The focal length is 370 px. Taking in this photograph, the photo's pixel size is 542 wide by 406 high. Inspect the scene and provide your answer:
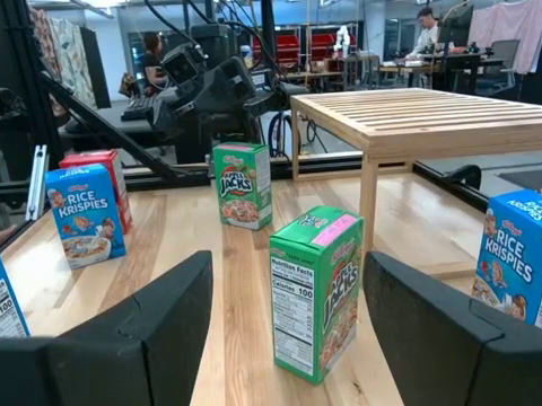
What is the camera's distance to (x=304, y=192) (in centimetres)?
71.2

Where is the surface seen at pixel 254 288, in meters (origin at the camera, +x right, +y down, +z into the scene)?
(-0.020, 0.099, 0.421)

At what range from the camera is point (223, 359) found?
32.0 cm

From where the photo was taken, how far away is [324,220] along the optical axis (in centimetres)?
28.8

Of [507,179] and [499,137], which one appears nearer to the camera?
[499,137]

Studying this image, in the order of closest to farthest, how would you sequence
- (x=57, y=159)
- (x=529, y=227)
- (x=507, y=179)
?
(x=529, y=227)
(x=57, y=159)
(x=507, y=179)

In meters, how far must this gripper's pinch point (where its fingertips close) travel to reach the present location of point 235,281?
0.337

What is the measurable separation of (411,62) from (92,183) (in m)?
4.692

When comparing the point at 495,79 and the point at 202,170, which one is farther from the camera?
the point at 495,79

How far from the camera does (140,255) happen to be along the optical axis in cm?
50.2

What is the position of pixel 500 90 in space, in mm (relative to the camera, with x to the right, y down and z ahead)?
(2619, -1284, 4253)

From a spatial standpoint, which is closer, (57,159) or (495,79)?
(57,159)

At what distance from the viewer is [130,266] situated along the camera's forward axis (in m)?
0.473

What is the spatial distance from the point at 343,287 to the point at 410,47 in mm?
5402

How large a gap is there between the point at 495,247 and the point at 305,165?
546 millimetres

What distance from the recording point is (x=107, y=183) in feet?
1.515

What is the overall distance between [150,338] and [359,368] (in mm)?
289

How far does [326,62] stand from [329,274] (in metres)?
4.909

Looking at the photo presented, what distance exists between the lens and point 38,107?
65.3cm

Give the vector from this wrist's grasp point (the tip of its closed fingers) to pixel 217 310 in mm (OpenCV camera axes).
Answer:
(-63, 95, 275)

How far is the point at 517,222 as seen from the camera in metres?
0.292

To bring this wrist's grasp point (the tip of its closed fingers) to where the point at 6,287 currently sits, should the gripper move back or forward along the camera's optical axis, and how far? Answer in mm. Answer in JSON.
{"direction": "forward", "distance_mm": 153}

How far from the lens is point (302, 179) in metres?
0.789

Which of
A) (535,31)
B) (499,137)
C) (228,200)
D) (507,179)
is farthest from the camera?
(535,31)

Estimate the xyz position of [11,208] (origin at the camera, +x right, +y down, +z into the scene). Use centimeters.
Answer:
(-54.9, 1.1, 74.2)

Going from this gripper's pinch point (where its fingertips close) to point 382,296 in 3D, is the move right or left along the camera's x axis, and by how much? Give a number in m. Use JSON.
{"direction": "right", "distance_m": 0.022}

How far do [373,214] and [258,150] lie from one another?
0.200m
